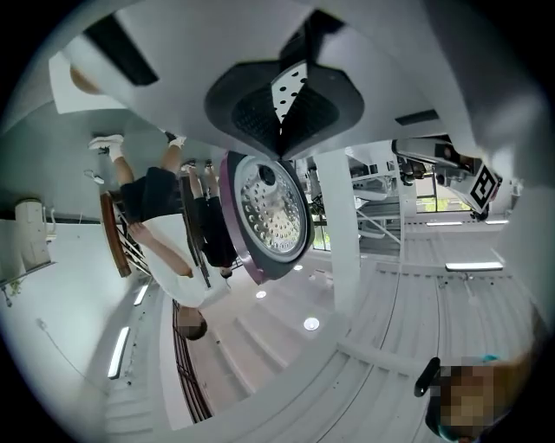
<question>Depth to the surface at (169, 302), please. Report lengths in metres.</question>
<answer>2.47 m</answer>
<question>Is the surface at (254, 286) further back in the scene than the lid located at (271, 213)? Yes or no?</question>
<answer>yes</answer>
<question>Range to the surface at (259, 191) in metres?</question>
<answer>0.25 m</answer>
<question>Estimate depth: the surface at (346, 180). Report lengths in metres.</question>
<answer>1.13 m</answer>
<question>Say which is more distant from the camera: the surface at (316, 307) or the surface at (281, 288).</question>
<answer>the surface at (281, 288)</answer>
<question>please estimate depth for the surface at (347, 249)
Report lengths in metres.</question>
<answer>1.24 m</answer>
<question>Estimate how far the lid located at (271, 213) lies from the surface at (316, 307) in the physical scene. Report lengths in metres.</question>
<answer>6.70 m</answer>
